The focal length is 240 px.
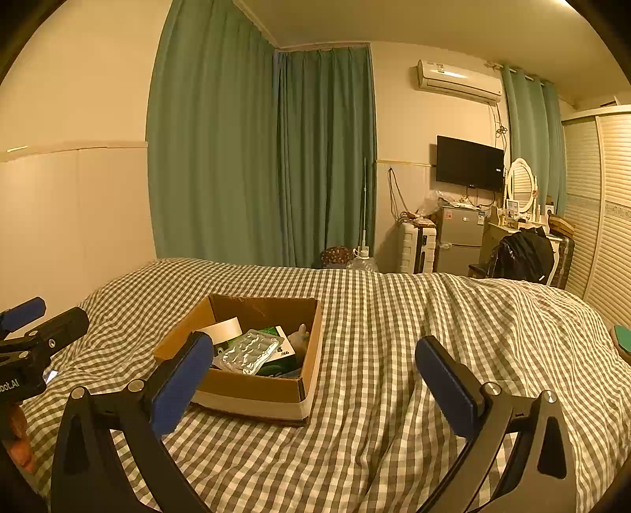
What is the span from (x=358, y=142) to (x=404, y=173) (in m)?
0.509

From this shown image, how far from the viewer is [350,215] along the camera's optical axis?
227.7 centimetres

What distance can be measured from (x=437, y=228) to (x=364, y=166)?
881 mm

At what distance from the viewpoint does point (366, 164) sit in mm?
2075

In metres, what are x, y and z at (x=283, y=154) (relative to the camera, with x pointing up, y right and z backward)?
(1.044, -0.295, -2.140)

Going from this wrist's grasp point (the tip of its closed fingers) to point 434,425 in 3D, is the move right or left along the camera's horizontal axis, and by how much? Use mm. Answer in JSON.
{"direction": "right", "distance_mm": 142}

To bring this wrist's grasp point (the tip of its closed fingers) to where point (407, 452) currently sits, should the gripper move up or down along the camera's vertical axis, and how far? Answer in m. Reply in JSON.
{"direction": "down", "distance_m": 0.170}

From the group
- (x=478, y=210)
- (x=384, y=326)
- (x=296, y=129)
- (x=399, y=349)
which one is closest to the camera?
(x=399, y=349)

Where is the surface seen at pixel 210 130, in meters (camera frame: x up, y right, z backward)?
(0.754, -0.585, -1.129)

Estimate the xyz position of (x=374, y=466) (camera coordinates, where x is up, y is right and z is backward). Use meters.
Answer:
(-0.236, 0.070, -0.204)

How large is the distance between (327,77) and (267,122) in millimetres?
792

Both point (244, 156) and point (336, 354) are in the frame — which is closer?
point (336, 354)

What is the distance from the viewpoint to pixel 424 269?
67.89 inches

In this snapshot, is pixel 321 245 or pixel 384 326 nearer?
pixel 384 326

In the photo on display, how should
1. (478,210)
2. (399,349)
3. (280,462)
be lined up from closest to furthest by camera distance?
(280,462), (399,349), (478,210)

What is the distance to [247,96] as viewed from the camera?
1.444 meters

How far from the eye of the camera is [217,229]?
133.1cm

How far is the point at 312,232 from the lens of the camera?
2.404 m

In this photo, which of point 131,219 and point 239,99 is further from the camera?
point 239,99

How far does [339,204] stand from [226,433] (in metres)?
2.201

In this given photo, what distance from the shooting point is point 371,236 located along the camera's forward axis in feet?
7.281

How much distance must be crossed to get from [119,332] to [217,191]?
105.1 cm

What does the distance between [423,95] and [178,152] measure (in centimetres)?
209.0

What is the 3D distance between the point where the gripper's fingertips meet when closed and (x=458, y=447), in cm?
21.7

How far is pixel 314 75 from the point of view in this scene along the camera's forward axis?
1.893 metres

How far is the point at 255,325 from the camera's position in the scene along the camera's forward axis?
414 mm

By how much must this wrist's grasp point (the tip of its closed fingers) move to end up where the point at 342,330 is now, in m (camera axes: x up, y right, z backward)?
(-0.093, 0.053, -0.331)
